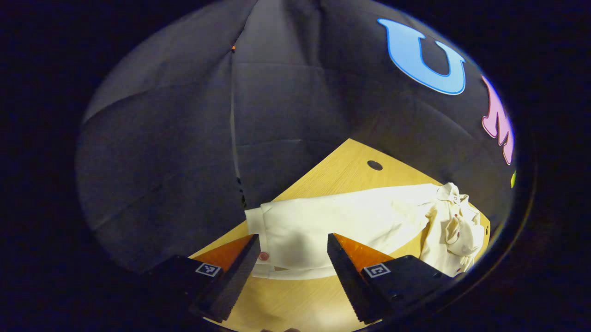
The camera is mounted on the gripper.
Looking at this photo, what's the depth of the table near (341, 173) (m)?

0.381 metres

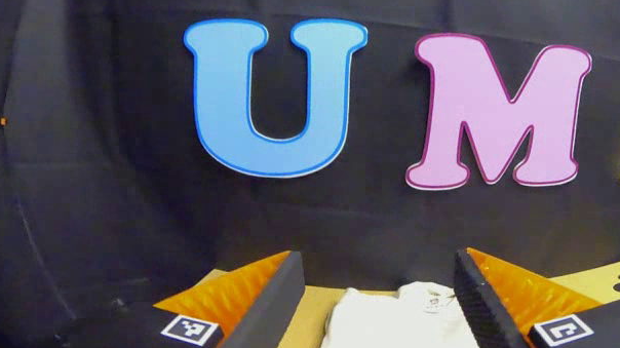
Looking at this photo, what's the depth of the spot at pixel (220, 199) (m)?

0.650 metres

